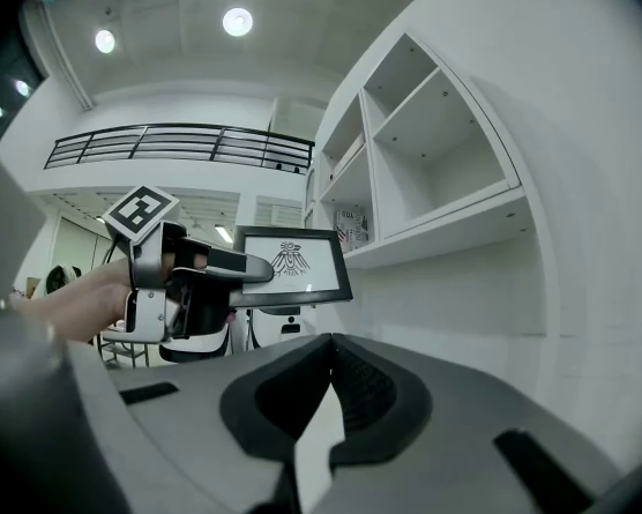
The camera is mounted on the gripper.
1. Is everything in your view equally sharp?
No, the dark shape in the lower left corner is blurry, while the middle of the view is clearer.
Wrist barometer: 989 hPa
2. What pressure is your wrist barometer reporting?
My wrist barometer is reporting 989 hPa.
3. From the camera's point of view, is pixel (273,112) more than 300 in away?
no
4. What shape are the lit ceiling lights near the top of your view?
Round
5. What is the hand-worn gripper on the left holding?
A black-framed picture
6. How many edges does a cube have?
A cube has 12 edges.
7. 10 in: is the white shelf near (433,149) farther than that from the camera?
yes
